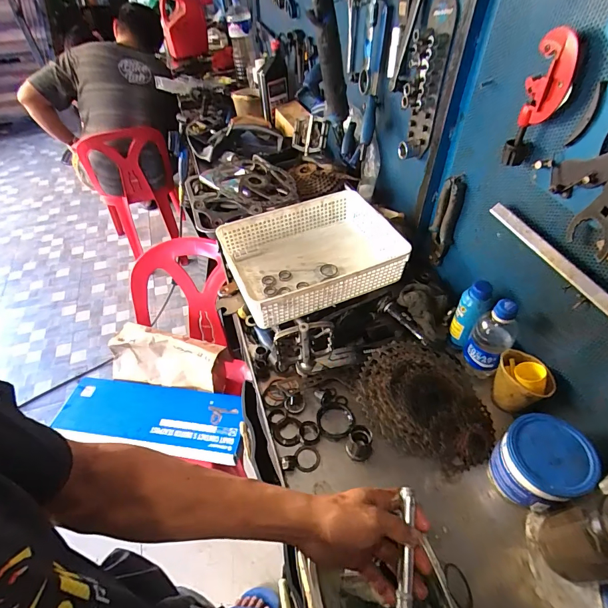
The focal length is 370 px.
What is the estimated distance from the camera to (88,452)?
1.188 feet

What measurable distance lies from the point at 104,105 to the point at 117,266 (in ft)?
2.881

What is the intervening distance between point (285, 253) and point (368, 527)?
577 mm

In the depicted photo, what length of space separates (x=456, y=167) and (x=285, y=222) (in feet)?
1.185

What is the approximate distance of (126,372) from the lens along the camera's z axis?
1.088 m

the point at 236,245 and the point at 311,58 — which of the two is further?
the point at 311,58

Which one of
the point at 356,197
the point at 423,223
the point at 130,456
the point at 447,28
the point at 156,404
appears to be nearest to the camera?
the point at 130,456

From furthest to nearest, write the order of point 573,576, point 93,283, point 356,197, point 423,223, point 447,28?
point 93,283
point 356,197
point 423,223
point 447,28
point 573,576

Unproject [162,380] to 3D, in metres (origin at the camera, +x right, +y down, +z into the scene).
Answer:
(-0.409, 0.221, 1.082)

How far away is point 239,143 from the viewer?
4.124 feet

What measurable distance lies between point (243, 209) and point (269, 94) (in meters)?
0.672

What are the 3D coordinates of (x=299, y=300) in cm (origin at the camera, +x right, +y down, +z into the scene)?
(-0.8, -0.7, 66.9)

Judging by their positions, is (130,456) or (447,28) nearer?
(130,456)

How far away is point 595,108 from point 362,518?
493mm

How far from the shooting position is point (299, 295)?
65.9 centimetres

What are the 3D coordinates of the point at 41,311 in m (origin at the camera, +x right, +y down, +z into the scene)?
(-1.332, 0.039, 1.897)

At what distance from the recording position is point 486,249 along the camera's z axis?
0.633 meters

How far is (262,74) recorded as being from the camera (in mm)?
1280

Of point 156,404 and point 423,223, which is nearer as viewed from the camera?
point 423,223

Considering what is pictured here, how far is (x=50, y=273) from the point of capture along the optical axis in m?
2.026

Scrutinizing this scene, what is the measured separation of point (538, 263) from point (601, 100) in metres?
0.207

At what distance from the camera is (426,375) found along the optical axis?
65.6 cm

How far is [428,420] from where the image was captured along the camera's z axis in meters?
0.584
